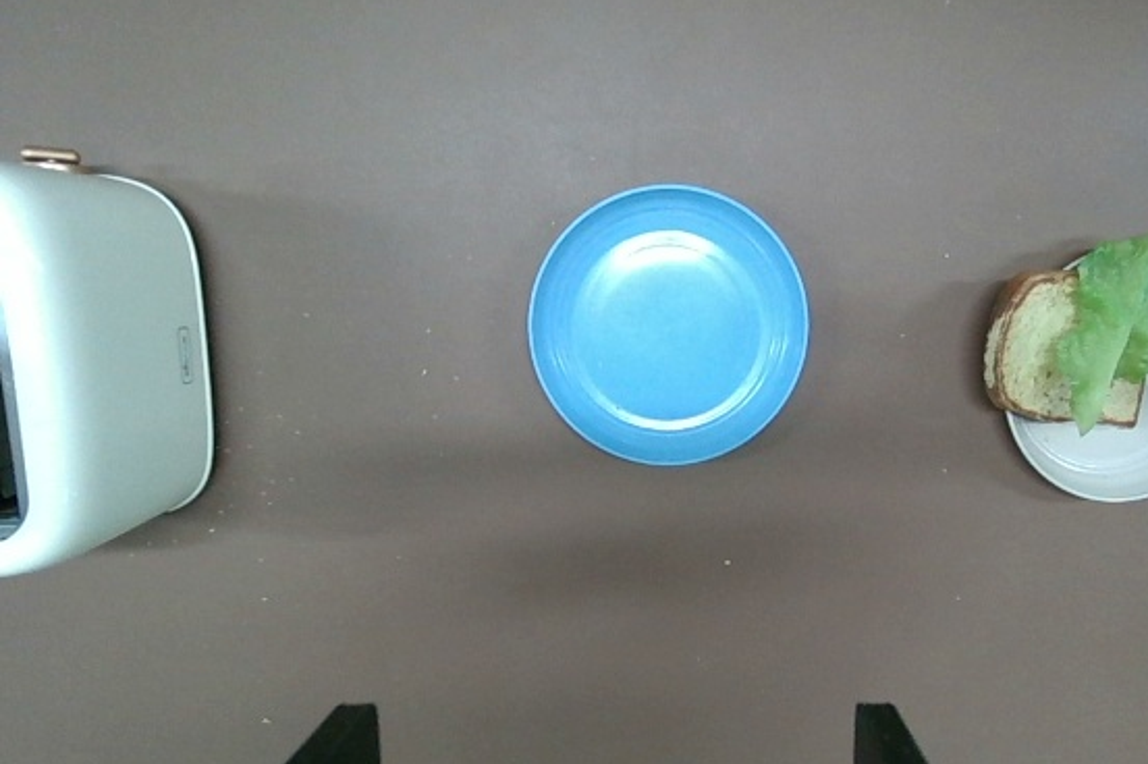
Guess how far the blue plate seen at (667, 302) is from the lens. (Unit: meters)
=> around 0.584 m
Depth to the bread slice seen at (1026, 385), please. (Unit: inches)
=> around 22.5 in
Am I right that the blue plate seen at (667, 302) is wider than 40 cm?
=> no
